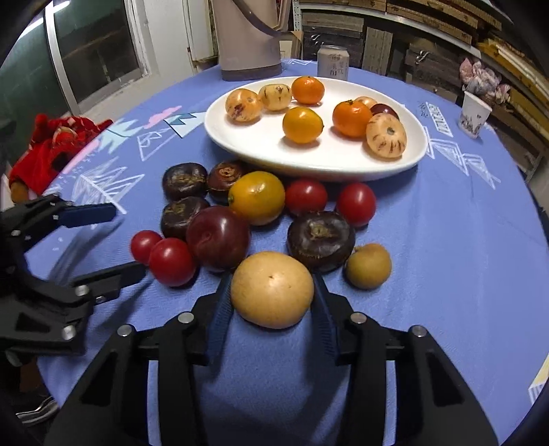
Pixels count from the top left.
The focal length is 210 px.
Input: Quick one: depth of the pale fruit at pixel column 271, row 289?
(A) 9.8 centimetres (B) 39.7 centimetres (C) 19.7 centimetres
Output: (A) 9.8 centimetres
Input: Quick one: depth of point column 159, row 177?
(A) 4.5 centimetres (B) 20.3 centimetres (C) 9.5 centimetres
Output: (B) 20.3 centimetres
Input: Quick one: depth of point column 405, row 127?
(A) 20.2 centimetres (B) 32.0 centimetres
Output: (A) 20.2 centimetres
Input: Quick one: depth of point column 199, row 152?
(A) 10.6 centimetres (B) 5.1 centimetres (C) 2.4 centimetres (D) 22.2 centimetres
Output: (D) 22.2 centimetres
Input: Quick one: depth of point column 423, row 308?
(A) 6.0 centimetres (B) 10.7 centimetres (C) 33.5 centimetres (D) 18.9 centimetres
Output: (B) 10.7 centimetres
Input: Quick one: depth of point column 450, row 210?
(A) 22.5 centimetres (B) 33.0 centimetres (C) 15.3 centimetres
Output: (C) 15.3 centimetres
